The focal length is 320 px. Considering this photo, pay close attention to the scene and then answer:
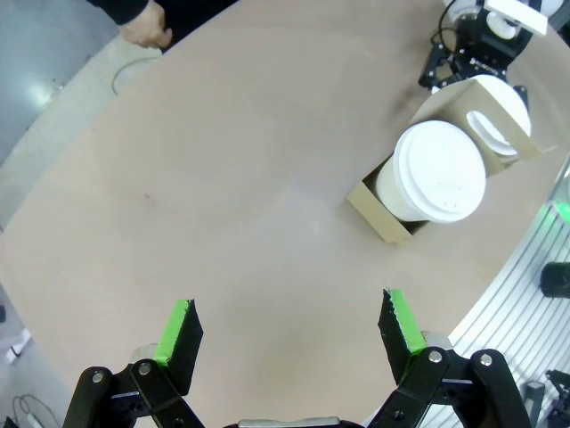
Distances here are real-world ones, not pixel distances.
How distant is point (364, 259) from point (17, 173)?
6.217ft

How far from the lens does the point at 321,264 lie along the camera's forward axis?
0.41 m

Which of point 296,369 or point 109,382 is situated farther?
point 296,369

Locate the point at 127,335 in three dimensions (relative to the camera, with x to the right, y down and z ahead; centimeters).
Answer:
(-22.0, 16.4, 39.7)

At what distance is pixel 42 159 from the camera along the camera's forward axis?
1369 mm

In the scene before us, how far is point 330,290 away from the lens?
40.8 cm

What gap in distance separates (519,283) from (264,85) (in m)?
0.62

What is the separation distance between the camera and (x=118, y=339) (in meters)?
0.40

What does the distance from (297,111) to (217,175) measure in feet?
0.47

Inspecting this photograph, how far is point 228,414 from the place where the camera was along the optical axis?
1.259 feet

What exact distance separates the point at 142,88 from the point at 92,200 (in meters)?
0.19

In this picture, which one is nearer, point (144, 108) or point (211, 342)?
point (211, 342)

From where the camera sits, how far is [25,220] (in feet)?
1.37

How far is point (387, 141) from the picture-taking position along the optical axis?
435 millimetres

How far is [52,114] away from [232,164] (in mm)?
1642

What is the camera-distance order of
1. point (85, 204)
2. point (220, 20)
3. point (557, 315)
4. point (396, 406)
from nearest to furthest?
point (396, 406) → point (85, 204) → point (220, 20) → point (557, 315)

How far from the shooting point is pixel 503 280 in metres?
0.54

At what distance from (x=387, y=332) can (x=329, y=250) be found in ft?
0.96

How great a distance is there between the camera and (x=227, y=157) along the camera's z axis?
430 millimetres

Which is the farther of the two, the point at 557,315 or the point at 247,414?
the point at 557,315

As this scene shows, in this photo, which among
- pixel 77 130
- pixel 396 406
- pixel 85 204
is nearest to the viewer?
pixel 396 406

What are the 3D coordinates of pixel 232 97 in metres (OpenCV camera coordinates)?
(-0.075, -0.175, 0.442)

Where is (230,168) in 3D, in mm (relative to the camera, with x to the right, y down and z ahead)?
(-73, -67, 428)
